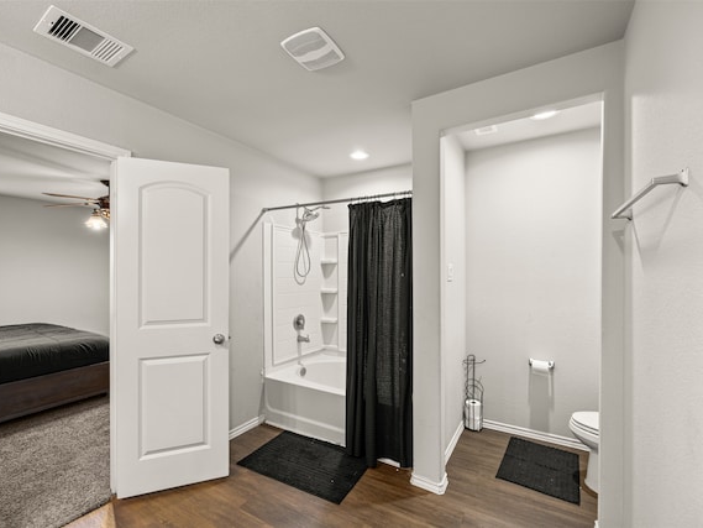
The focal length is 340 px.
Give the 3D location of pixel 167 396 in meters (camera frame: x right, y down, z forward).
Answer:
(-1.18, 0.84, 2.12)

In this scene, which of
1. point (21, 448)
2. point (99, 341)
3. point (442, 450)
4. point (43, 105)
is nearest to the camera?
point (43, 105)

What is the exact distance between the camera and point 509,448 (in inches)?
108

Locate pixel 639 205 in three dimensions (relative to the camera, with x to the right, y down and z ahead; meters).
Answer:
(1.12, -0.23, 1.38)

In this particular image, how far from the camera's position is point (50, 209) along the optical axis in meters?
5.22

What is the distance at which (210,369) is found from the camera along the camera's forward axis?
2248 millimetres

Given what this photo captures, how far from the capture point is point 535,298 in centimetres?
298

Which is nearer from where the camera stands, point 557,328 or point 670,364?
point 670,364

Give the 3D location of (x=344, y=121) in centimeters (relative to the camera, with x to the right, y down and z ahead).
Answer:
(-6, -108, 259)

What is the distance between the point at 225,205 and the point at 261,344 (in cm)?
144

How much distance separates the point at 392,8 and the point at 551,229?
2.23m

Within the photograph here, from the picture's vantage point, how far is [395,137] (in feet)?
9.56

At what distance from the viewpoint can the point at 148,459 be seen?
81.3 inches

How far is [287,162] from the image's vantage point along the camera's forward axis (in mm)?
3540

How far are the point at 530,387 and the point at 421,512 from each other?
153 cm

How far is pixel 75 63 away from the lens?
5.89ft

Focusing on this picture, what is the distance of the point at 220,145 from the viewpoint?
282 centimetres

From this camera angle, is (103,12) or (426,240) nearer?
(103,12)

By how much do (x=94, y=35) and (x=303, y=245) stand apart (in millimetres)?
2417

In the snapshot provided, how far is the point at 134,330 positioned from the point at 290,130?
72.9 inches

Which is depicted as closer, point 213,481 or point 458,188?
point 213,481

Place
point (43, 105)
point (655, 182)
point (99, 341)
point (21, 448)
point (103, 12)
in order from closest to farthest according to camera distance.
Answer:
point (655, 182) → point (103, 12) → point (43, 105) → point (21, 448) → point (99, 341)

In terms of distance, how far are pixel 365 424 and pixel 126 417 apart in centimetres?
158
